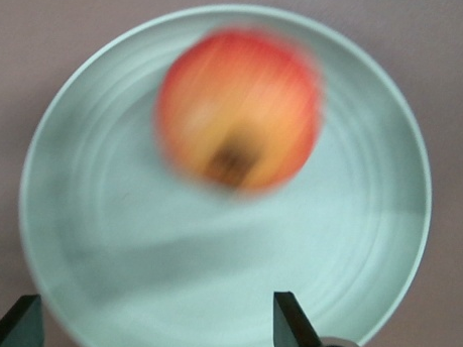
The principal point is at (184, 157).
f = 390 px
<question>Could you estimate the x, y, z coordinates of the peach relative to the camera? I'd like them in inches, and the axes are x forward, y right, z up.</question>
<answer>(6.2, 0.9, 0.9)</answer>
